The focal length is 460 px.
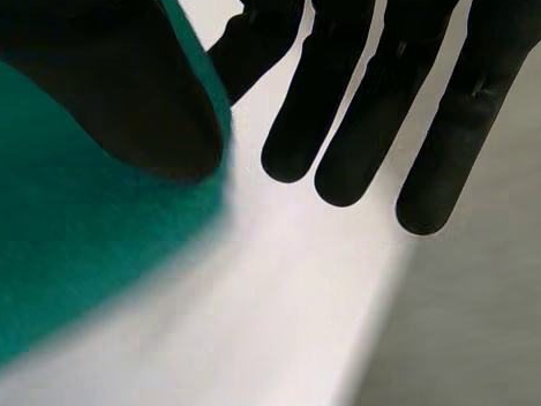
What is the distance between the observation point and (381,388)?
0.811 metres

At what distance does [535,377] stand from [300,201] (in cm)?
50.4

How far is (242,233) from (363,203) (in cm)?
26.9

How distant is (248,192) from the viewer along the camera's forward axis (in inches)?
16.27

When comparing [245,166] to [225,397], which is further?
[245,166]

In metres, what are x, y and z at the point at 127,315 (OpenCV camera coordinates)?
(-0.086, 0.068, 0.273)

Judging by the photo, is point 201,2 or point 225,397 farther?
point 201,2

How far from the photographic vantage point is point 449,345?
71.5 cm

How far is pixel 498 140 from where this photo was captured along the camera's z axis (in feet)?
1.827

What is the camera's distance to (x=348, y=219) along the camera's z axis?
0.557 meters

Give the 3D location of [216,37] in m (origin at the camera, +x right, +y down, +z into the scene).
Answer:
(-0.055, -0.168, 0.467)

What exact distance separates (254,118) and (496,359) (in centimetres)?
54.5

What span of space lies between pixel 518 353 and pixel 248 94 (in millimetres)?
561

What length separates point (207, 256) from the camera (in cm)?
34.2

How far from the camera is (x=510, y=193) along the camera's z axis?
1.895 ft

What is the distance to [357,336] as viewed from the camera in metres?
0.478

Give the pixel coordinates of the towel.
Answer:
(21,233)

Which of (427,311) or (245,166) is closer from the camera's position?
(245,166)
